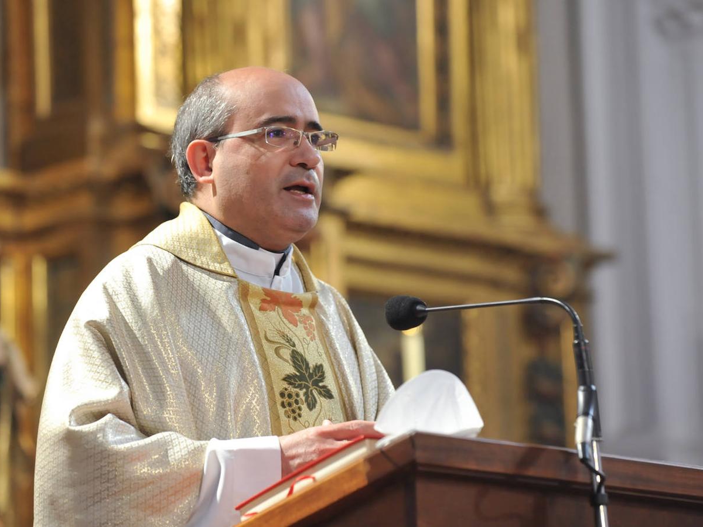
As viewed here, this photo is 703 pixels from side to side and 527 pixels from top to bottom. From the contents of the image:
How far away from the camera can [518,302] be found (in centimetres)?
459

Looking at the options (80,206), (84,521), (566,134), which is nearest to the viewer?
(84,521)

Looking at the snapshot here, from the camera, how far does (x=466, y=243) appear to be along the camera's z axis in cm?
1538

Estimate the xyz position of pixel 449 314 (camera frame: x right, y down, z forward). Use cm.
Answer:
(54, 28, 1495)

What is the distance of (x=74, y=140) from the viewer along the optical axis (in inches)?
492

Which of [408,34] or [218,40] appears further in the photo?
[408,34]

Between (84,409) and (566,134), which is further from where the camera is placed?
(566,134)

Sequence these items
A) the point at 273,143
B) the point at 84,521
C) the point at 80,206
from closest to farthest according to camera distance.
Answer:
the point at 84,521, the point at 273,143, the point at 80,206

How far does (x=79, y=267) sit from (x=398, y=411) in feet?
26.2

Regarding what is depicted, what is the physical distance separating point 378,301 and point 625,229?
499 centimetres

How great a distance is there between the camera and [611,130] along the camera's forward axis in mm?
19116

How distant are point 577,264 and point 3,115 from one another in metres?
4.43

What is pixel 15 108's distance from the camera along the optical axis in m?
12.9

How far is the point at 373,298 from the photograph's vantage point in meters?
14.4

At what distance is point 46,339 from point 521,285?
4.50 m

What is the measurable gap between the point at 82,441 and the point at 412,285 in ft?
33.1

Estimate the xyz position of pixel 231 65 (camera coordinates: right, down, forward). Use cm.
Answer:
(-57, -95, 1302)

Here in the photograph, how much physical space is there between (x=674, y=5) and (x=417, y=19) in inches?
161

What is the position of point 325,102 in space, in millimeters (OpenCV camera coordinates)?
(-140, -867, 14609)

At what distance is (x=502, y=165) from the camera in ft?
53.2

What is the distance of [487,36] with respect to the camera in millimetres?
16534

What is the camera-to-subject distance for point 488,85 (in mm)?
16425

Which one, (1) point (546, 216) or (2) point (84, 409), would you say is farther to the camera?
(1) point (546, 216)
